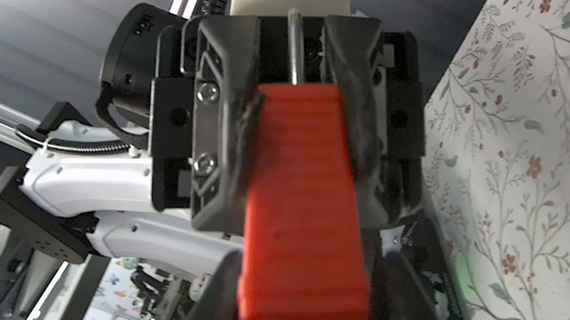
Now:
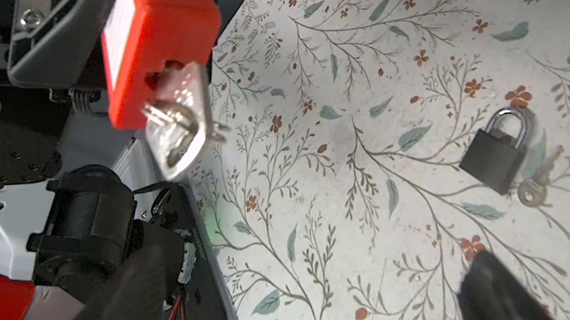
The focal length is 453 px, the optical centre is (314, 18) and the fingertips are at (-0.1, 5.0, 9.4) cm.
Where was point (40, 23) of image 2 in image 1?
[208, 177]
